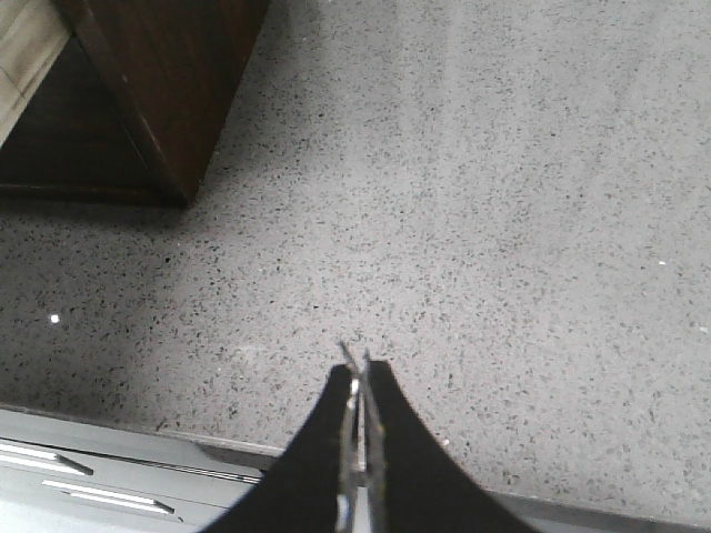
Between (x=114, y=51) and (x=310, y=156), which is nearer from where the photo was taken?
(x=114, y=51)

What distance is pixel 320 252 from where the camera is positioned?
30.1 cm

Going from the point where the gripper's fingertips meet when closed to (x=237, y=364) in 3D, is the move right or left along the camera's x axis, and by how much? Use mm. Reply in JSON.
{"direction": "left", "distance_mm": 61}

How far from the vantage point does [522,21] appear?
402 mm

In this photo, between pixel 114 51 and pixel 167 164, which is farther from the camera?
pixel 167 164

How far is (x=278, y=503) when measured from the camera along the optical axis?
0.068 m

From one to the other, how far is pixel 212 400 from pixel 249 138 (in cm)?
17.2

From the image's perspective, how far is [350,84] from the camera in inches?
14.82

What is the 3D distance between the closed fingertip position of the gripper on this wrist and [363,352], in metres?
0.150

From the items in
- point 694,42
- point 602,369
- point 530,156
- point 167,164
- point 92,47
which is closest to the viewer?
point 92,47

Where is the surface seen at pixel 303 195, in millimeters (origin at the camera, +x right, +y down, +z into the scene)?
(-33, -35, 324)

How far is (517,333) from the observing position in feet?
0.874

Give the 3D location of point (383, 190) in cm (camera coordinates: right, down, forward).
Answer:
(1.4, -3.8, 32.2)

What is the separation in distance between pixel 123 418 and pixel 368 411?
204 mm

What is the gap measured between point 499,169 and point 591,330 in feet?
0.361

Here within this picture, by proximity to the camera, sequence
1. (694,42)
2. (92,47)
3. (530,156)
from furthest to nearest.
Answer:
(694,42)
(530,156)
(92,47)

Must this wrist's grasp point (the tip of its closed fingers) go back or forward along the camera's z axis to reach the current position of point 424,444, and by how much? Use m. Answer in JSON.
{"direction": "back", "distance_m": 0.035}

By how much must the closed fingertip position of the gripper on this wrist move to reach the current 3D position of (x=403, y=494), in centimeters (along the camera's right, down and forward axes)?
(0.5, -0.1, -4.8)

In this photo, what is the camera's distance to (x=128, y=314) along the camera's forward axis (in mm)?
287

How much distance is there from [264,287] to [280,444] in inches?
3.28

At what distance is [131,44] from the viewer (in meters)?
0.246

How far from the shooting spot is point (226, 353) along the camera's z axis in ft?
0.889

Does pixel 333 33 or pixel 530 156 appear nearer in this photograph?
pixel 530 156

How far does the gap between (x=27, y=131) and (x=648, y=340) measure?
32.6cm

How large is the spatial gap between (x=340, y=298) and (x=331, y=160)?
9.8 centimetres

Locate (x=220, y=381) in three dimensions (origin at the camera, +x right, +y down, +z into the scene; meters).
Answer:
(-0.067, 0.061, 0.263)

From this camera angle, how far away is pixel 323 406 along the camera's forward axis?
9.4 cm
